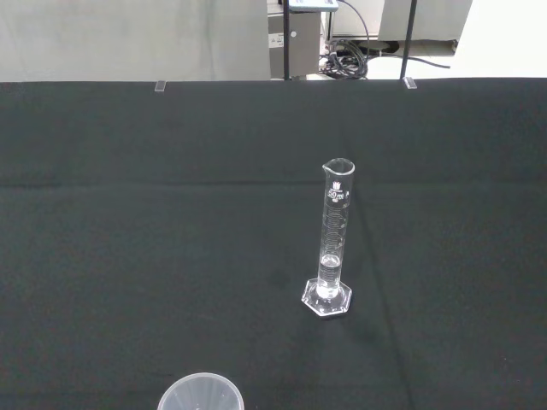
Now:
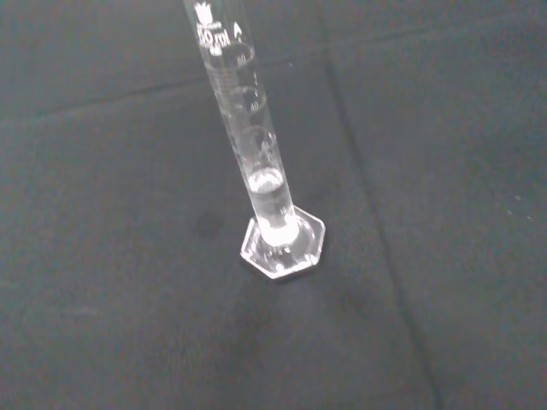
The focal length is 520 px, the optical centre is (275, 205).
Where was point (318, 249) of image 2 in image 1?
[346, 304]
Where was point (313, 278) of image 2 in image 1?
[343, 320]
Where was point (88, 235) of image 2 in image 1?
[203, 271]
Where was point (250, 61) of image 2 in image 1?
[347, 206]
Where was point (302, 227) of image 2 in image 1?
[339, 290]
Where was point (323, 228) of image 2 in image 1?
[350, 293]
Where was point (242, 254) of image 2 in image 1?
[302, 300]
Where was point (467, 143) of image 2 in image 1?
[437, 257]
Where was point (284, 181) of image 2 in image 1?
[340, 264]
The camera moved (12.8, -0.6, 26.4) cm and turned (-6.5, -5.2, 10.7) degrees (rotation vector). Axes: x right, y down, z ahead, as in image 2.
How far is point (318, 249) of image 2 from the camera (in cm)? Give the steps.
Same point in image 1: (346, 304)
Lens distortion: small
With the camera's turn undone = (346, 304) rotated by (6.5, 5.2, -10.7) degrees = (405, 226)
Parallax in x = 405 − 318 = 87 px
Pixels from centre = 405 − 275 = 130 px
Depth = (focal length × move right − pixels from centre × move ahead) / parallax = (520 × 12.8 − 130 × 26.4) / 87 = (6656 − 3432) / 87 = 3224 / 87 = 37.1 cm
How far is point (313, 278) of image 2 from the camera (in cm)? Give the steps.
Same point in image 1: (343, 320)
Lens distortion: small
With the camera's turn undone = (343, 320) rotated by (6.5, 5.2, -10.7) degrees = (405, 242)
Parallax in x = 405 − 313 = 92 px
Pixels from centre = 405 − 275 = 130 px
Depth = (focal length × move right − pixels from centre × move ahead) / parallax = (520 × 12.8 − 130 × 26.4) / 92 = (6656 − 3432) / 92 = 3224 / 92 = 35.0 cm
